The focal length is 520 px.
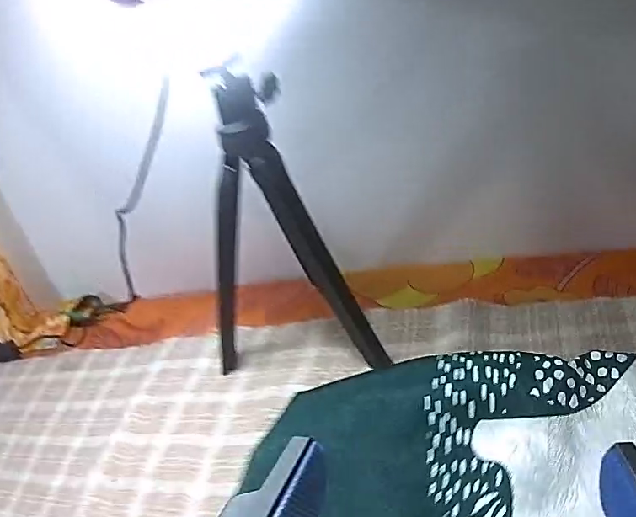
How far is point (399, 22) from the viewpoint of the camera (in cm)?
33.4

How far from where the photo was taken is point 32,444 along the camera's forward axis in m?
0.394

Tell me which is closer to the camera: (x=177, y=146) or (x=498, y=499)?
(x=498, y=499)

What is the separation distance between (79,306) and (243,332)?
23.8 centimetres

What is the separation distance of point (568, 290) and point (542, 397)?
0.178 meters

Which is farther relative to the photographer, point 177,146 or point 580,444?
point 177,146

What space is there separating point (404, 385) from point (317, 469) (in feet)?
0.493

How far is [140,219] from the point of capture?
19.23 inches

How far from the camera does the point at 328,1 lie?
0.337 meters

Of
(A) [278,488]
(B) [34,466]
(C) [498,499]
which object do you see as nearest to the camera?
(A) [278,488]

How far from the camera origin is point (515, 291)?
1.251 ft

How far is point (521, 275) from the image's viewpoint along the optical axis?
1.301 ft

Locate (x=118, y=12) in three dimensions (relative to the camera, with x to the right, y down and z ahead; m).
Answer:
(-0.129, -0.146, 0.273)

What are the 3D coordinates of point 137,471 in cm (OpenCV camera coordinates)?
(-13.7, 14.4, 33.4)

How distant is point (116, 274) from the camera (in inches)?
21.10

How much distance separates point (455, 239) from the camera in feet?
1.396

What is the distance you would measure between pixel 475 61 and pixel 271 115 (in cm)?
16.1

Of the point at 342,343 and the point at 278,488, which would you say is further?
the point at 342,343

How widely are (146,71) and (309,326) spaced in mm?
249

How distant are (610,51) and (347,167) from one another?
0.220 metres

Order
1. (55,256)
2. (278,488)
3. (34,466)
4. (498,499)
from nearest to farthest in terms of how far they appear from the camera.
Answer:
(278,488)
(498,499)
(34,466)
(55,256)

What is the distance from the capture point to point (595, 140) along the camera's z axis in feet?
1.130

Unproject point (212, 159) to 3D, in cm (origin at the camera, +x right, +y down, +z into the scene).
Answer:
(-9.3, -8.4, 43.4)
